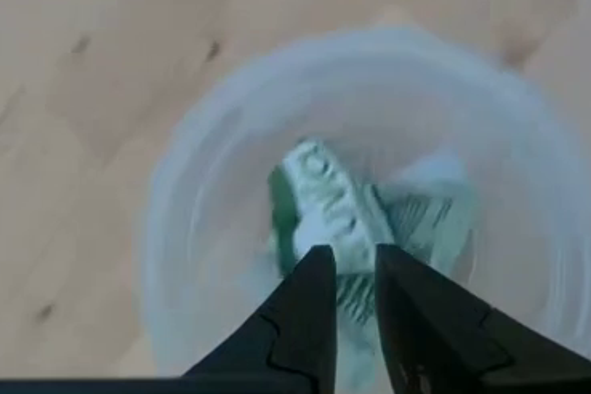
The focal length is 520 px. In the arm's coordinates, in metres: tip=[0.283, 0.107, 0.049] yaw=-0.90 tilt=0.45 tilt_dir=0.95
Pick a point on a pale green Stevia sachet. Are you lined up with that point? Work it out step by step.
Pale green Stevia sachet: at (327, 204)
Going straight down, the gripper lands at: (357, 247)
Error right in the image ~ -0.008 m
Error up in the image ~ 0.013 m
Image right, in the arm's axes = (cos(yaw), sin(yaw)) = (cos(-0.90), sin(-0.90)) = (0.622, -0.783)
Image up, in the arm's axes = (-sin(yaw), cos(yaw)) = (0.783, 0.622)
Move = error right * image right + error up * image up = -0.008 * (0.622, -0.783) + 0.013 * (0.783, 0.622) = (0.005, 0.014) m
Target = tip + move = (0.283, 0.107) + (0.005, 0.014) = (0.288, 0.121) m
Length of the move = sqrt(0.005**2 + 0.014**2) = 0.015 m
Lined up (within 0.02 m)? 0.015 < 0.02, so yes
